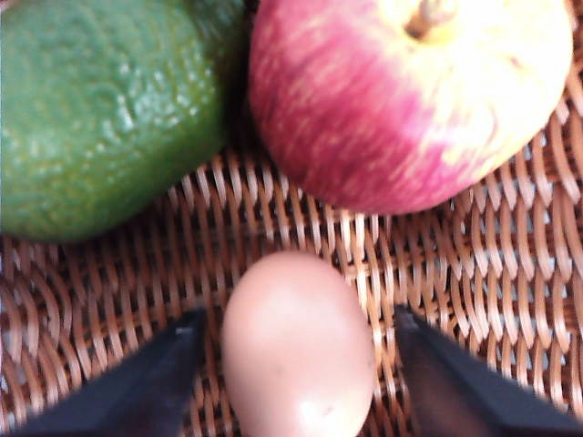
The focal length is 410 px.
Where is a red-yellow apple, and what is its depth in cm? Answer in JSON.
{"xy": [402, 101], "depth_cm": 7.5}
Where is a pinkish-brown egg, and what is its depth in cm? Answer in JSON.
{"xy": [300, 355], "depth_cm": 10.6}
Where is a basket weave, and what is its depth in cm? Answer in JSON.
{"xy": [455, 255], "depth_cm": 14.7}
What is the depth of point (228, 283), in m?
0.143
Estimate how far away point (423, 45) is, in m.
0.075
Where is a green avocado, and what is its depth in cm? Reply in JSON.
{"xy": [99, 108], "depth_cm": 8.4}
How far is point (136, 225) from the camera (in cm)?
13.6
